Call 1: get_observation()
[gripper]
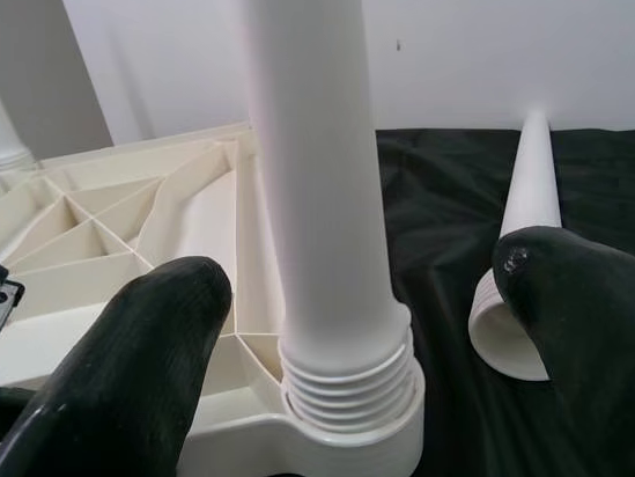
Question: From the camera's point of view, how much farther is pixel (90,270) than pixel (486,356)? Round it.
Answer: 8 cm

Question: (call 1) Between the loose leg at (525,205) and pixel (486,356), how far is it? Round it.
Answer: 14 cm

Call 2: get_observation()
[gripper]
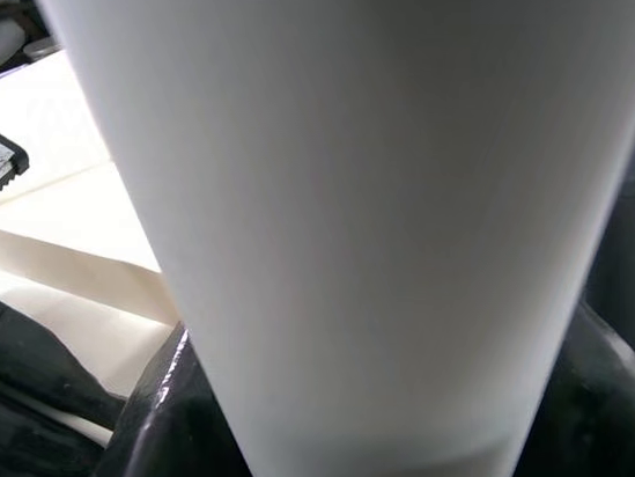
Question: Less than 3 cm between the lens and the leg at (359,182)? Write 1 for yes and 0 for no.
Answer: 0

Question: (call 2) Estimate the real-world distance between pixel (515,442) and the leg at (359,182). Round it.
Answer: 4 cm

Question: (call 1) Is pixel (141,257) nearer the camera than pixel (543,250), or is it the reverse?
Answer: pixel (543,250)

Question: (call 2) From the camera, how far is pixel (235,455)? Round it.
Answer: 6 cm

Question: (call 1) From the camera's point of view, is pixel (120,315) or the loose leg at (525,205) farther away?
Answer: the loose leg at (525,205)

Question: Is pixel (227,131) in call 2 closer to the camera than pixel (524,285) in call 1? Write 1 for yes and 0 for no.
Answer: 1

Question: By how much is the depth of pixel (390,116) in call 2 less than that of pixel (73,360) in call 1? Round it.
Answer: 2 cm

